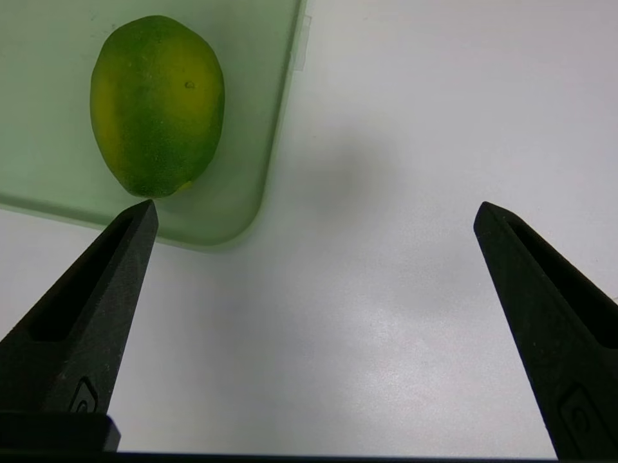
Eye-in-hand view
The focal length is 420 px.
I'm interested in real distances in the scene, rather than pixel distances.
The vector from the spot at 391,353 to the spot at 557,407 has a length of sixteen centimetres.
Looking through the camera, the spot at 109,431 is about six centimetres away.
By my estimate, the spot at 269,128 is twenty-three centimetres from the camera.
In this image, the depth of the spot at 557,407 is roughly eight centimetres.
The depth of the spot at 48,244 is twenty-four centimetres.
